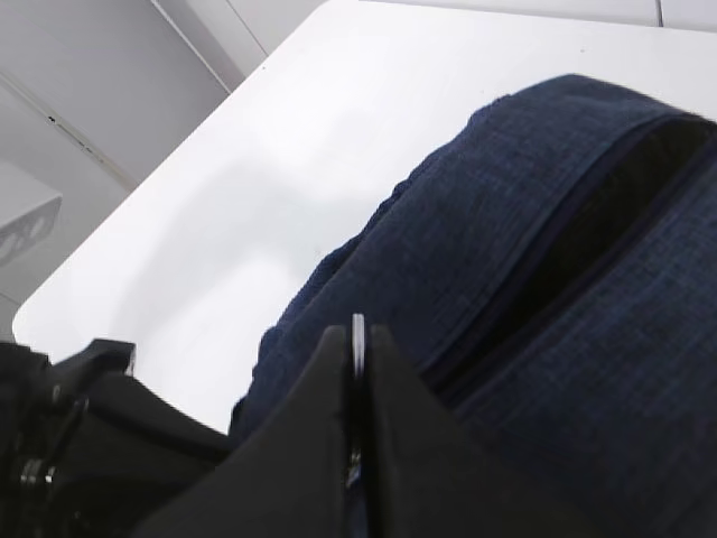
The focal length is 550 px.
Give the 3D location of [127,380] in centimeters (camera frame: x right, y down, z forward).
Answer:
(-9.1, 5.1, 21.5)

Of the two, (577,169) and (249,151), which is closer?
(577,169)

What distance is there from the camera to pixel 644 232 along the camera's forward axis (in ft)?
0.562

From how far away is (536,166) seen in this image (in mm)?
190

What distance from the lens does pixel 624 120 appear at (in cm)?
18.4

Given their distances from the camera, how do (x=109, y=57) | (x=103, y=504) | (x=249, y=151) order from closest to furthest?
(x=103, y=504) < (x=249, y=151) < (x=109, y=57)

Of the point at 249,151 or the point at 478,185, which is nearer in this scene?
the point at 478,185

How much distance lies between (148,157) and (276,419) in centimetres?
140.2

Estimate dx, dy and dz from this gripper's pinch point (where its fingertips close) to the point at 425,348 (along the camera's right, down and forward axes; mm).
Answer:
(22, 7, 58)

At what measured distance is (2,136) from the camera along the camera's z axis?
3.772 ft

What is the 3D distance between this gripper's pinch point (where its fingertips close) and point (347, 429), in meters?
0.036

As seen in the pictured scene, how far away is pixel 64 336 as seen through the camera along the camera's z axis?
0.715 metres

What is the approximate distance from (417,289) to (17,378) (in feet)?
0.438

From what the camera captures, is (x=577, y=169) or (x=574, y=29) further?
(x=574, y=29)

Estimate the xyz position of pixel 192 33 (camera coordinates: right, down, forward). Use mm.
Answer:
(-431, -552, 1415)

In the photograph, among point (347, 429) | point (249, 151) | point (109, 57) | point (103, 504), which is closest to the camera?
point (347, 429)

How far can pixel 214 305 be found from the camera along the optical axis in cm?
58.1

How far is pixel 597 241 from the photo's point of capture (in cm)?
17.6

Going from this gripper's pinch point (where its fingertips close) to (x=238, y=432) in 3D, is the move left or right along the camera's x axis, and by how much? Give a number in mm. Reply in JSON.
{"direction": "left", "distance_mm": 41}

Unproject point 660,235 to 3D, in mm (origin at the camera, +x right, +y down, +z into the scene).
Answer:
(91, -4, 168)

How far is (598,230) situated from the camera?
176mm

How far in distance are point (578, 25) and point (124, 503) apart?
534 mm

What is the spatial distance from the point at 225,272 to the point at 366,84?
283mm

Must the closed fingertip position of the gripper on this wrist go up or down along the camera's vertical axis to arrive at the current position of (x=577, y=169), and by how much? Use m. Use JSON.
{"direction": "up", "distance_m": 0.052}

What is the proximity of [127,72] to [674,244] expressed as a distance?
1.376 meters

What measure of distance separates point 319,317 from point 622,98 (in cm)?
13.5

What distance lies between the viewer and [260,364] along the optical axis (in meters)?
0.194
